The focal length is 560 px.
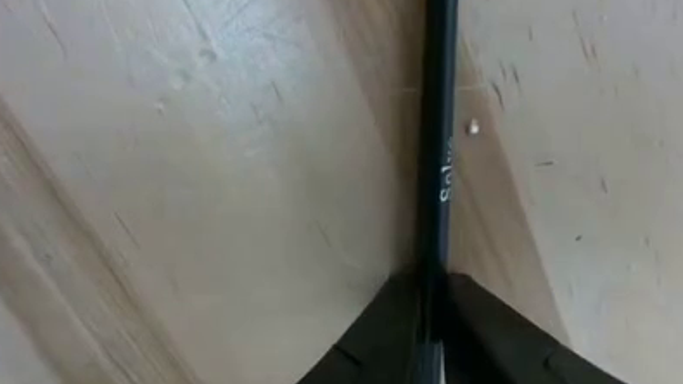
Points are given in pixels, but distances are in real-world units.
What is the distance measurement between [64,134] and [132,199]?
0.56 inches

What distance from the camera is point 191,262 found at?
0.323 ft

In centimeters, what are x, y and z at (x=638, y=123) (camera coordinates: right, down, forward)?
(4.9, -1.1, 8.8)

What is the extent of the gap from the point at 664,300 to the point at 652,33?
0.05 m

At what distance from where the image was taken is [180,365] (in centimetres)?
10.5

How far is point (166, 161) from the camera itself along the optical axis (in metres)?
0.09

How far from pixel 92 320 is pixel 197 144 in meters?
0.04

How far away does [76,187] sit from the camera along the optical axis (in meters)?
0.10

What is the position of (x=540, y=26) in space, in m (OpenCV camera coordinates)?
(0.030, -0.025, 0.084)

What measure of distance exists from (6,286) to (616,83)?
0.11 meters

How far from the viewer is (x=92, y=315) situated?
10.2 centimetres

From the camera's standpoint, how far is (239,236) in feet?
0.32

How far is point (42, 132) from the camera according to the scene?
0.09 metres

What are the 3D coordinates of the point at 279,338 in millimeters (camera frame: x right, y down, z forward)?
(-11, 27, 103)

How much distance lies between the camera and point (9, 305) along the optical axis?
0.10 m

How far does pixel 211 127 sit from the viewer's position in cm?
9.1

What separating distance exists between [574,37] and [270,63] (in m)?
0.05

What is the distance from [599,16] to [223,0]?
5.6 cm
